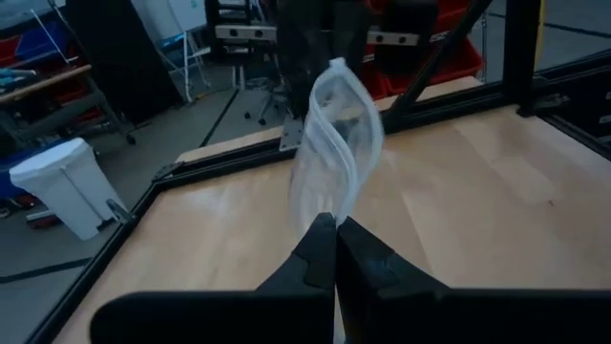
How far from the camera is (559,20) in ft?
10.047

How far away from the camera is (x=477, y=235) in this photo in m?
0.342

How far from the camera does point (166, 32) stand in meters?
4.493

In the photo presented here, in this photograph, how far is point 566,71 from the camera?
55.7 centimetres

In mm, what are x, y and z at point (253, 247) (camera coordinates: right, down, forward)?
(-76, 101, 432)

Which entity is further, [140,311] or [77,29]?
[77,29]

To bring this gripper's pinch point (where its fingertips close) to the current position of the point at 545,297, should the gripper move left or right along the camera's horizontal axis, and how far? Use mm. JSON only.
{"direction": "right", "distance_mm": 17}

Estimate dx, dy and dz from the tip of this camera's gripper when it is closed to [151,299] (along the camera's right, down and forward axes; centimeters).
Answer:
(-2.8, -0.5, -7.5)

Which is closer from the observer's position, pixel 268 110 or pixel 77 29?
pixel 268 110

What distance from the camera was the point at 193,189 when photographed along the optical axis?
63.0cm

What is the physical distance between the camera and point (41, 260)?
2108 millimetres

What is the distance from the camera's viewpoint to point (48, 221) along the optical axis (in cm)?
249.5

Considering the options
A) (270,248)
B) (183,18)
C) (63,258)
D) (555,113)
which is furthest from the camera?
(183,18)

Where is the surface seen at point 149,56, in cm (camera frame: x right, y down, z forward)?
(-213.2, -158.6, 413.2)

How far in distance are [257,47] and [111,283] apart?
1.356ft

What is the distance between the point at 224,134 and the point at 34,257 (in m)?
1.744

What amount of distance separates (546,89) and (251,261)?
568 mm

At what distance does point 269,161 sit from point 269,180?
61mm

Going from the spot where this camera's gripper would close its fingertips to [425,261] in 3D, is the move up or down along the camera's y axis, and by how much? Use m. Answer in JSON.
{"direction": "down", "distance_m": 0.075}

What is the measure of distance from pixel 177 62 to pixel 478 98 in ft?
16.719

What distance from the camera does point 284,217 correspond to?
0.469 m

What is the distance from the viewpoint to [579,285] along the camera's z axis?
0.269 metres

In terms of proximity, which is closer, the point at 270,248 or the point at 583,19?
the point at 270,248

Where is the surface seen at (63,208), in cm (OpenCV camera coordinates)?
(-163.5, 22.9, 204.8)

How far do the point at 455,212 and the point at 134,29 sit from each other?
473.6 centimetres

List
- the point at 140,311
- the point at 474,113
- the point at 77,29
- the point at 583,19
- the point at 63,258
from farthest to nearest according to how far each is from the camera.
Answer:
the point at 77,29, the point at 583,19, the point at 63,258, the point at 474,113, the point at 140,311

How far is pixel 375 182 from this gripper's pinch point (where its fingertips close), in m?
0.377
